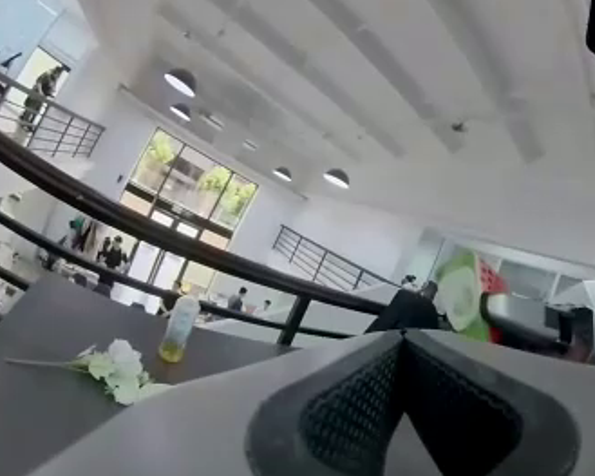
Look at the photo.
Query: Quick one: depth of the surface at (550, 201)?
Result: About 2630mm
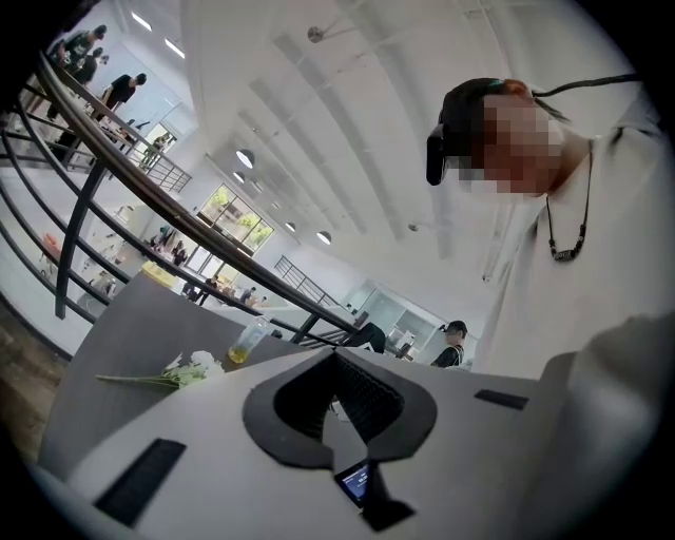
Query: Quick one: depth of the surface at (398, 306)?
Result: About 5262mm
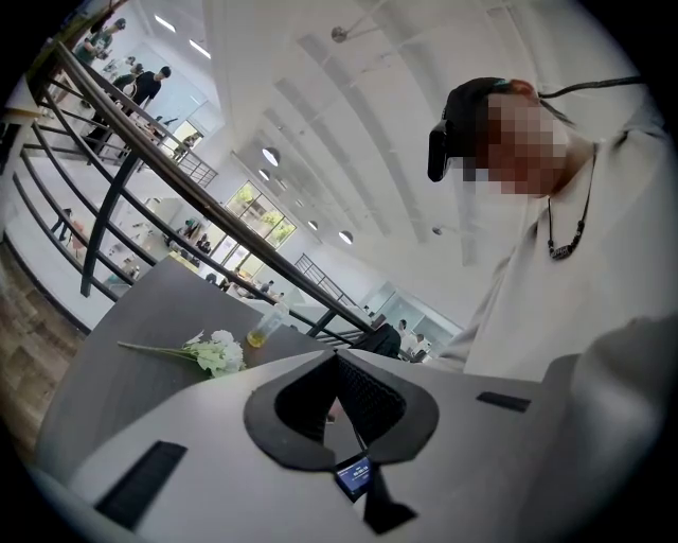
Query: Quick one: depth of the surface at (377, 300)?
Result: About 5607mm
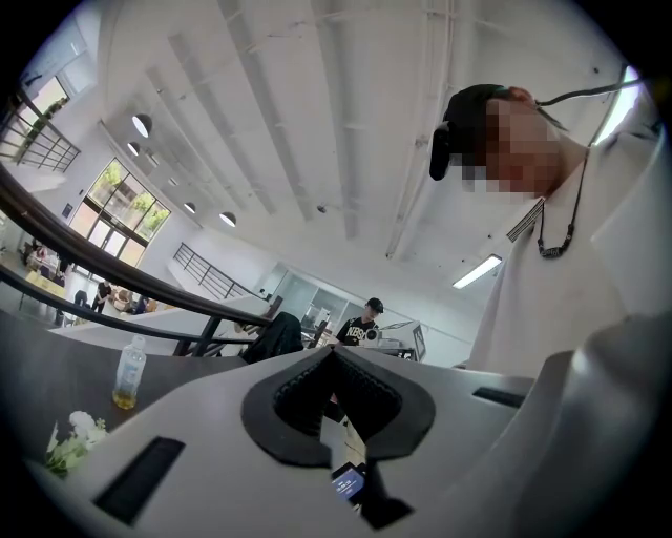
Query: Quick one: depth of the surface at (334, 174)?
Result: About 2860mm
